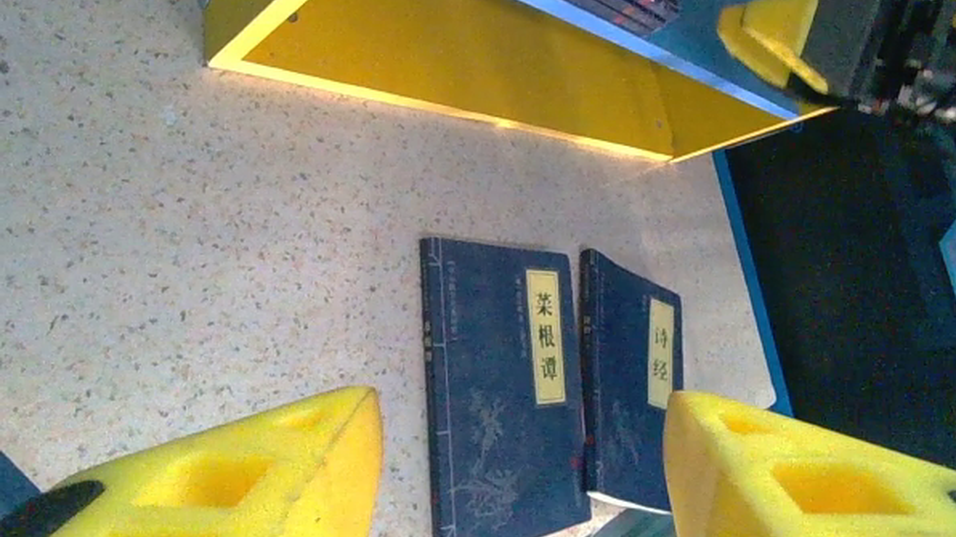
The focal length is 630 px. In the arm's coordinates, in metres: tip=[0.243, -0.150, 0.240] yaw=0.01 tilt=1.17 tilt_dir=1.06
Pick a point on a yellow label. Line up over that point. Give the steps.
Yellow label: at (542, 282)
Going straight down, the gripper lands at: (63, 461)
Gap right in the picture ≈ 0.260 m
Gap up in the picture ≈ 0.129 m
Picture right, in the arm's axes = (cos(yaw), sin(yaw)) = (cos(0.01), sin(0.01)) = (1.000, 0.010)
Picture up, in the arm's axes = (-sin(yaw), cos(yaw)) = (-0.010, 1.000)
Move = gap right × picture right + gap up × picture up = 0.260 × (1.000, 0.010) + 0.129 × (-0.010, 1.000) = (0.259, 0.132) m
Target = tip + move = (0.243, -0.150) + (0.259, 0.132) = (0.502, -0.018) m
Distance to move = √(0.259² + 0.132²) = 0.291 m
Already lined up (within 0.02 m)? 0.291 ≥ 0.02, so no
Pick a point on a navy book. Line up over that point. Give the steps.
Navy book: at (501, 331)
Going straight down, the gripper lands at: (63, 461)
Gap right in the picture ≈ 0.223 m
Gap up in the picture ≈ 0.088 m
Picture right, in the arm's axes = (cos(yaw), sin(yaw)) = (cos(0.01), sin(0.01)) = (1.000, 0.010)
Picture up, in the arm's axes = (-sin(yaw), cos(yaw)) = (-0.010, 1.000)
Move = gap right × picture right + gap up × picture up = 0.223 × (1.000, 0.010) + 0.088 × (-0.010, 1.000) = (0.222, 0.090) m
Target = tip + move = (0.243, -0.150) + (0.222, 0.090) = (0.465, -0.060) m
Distance to move = √(0.222² + 0.090²) = 0.240 m
Already lined up (within 0.02 m)? 0.240 ≥ 0.02, so no
